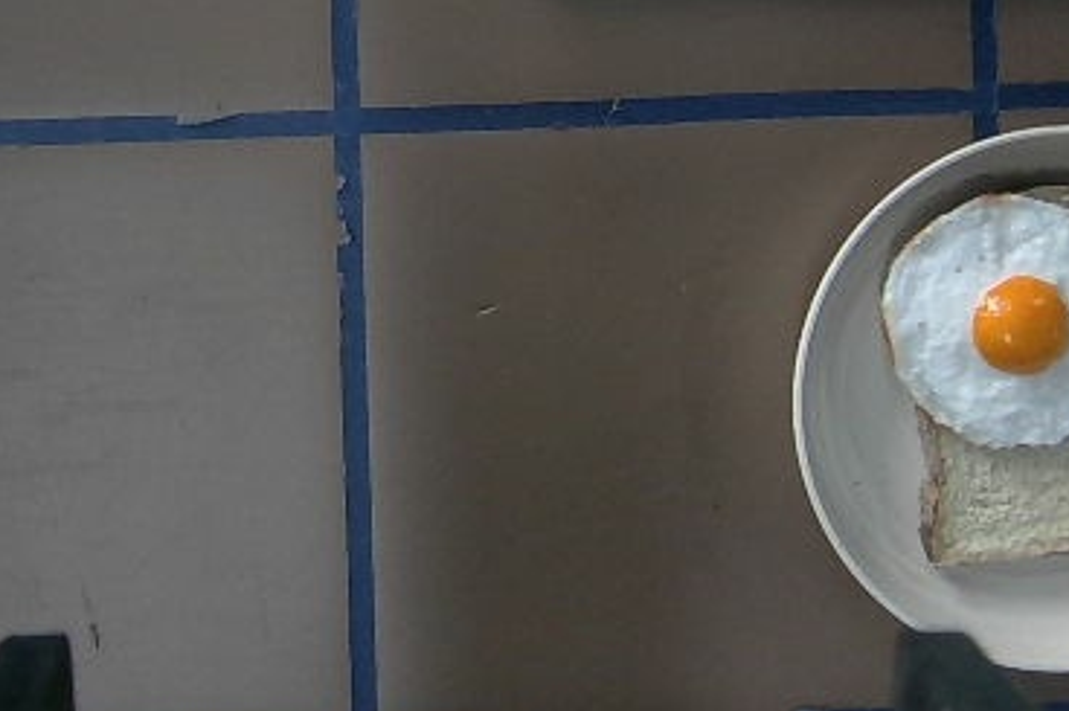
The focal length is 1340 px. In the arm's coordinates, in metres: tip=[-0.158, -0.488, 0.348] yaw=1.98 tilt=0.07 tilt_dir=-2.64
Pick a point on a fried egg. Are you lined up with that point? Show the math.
Fried egg: at (1009, 297)
Where the gripper would land: (408, 298)
Error right in the image ≈ 0.214 m
Error up in the image ≈ 0.002 m
Image right, in the arm's axes = (cos(yaw), sin(yaw)) = (cos(1.98), sin(1.98)) = (-0.398, 0.917)
Image up, in the arm's axes = (-sin(yaw), cos(yaw)) = (-0.917, -0.398)
Move = error right × image right + error up × image up = 0.214 × (-0.398, 0.917) + 0.002 × (-0.917, -0.398) = (-0.087, 0.195) m
Goal = tip + move = (-0.158, -0.488) + (-0.087, 0.195) = (-0.245, -0.293) m
Length of the move = √((-0.087)² + 0.195²) = 0.214 m
Lined up (within 0.02 m)? 0.214 ≥ 0.02, so no
